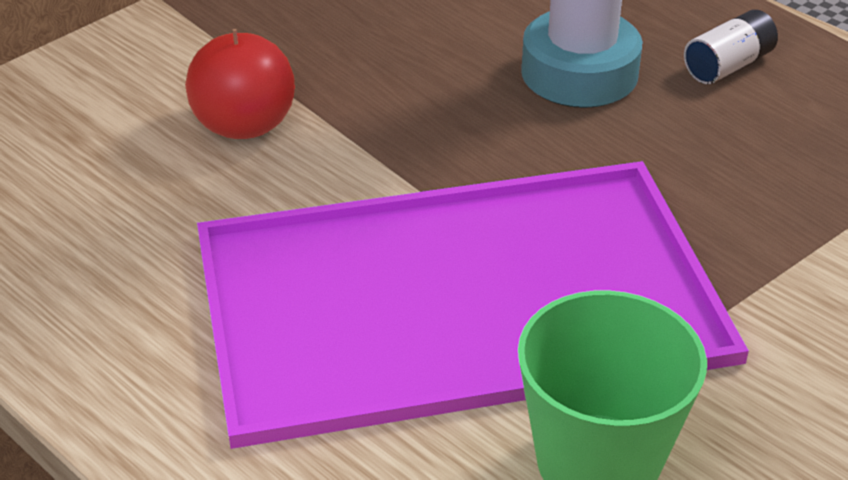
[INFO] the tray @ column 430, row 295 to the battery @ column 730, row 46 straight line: 0.303 metres
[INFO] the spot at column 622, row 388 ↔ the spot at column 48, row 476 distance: 0.900 metres
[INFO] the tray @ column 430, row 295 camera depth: 0.781 metres
